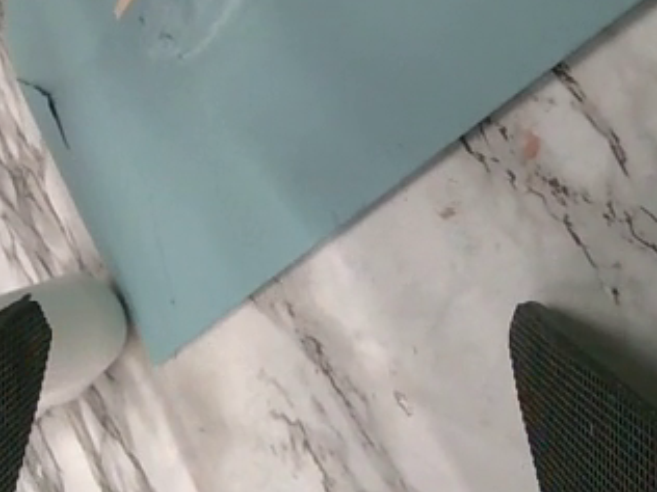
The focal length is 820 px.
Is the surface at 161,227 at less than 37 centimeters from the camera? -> Yes.
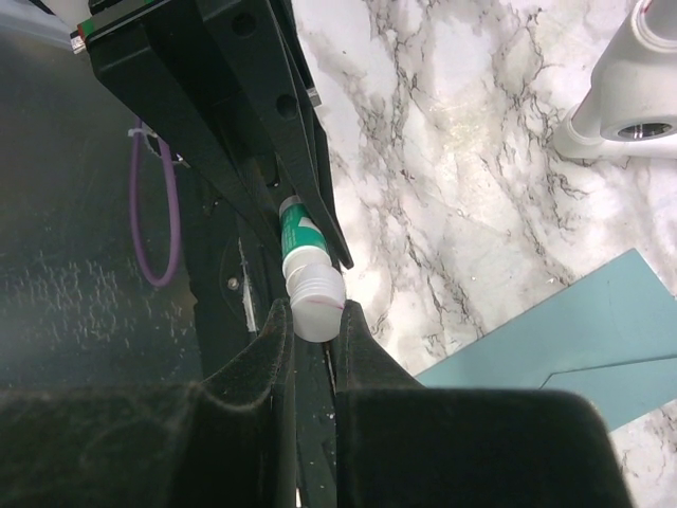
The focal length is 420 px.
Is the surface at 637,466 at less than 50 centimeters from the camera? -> Yes.
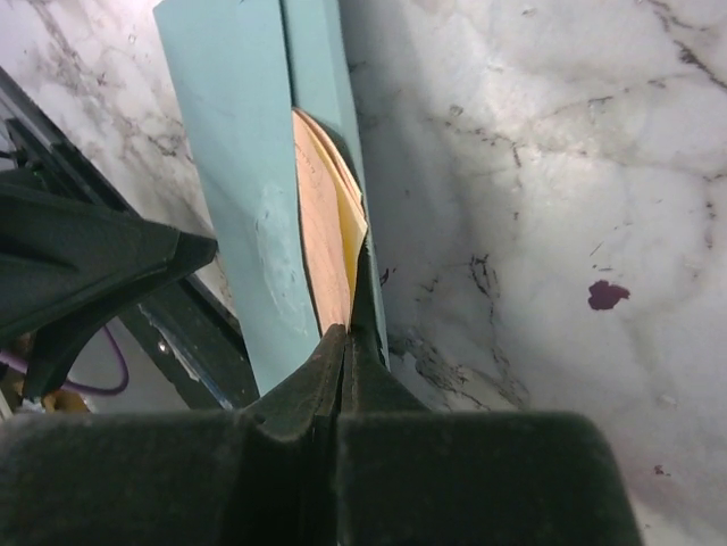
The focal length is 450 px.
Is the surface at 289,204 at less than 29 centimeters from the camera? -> Yes.
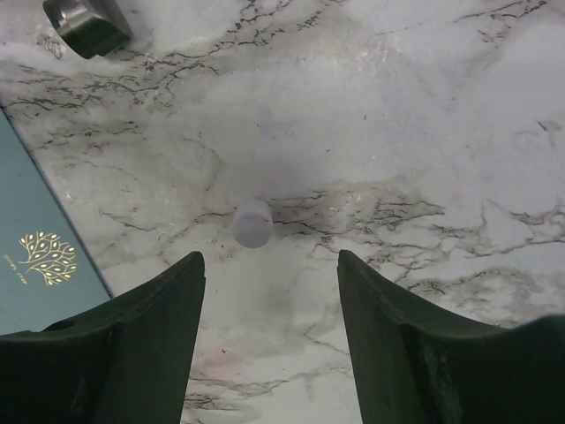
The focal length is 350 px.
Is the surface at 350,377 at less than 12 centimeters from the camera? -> No.
